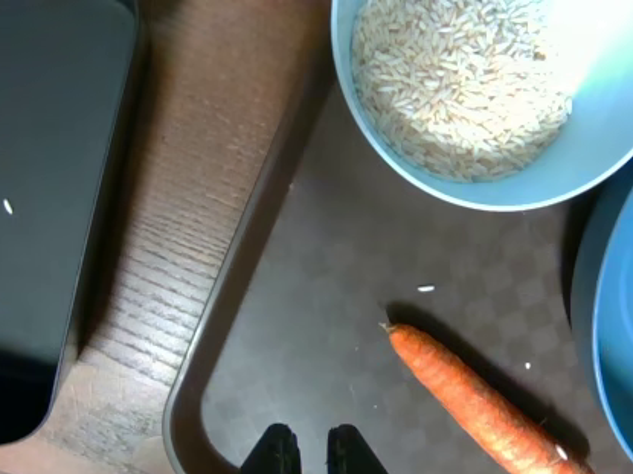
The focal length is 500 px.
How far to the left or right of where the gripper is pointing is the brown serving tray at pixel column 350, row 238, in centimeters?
1.9 centimeters to the right
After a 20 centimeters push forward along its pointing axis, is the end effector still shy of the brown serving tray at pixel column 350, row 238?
nope
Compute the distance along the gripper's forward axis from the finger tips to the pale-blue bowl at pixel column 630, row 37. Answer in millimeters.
125 millimeters
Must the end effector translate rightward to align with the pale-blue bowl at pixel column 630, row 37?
yep
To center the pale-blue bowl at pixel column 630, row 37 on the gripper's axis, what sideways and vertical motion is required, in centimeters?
11.6 centimeters to the right and 7.1 centimeters up
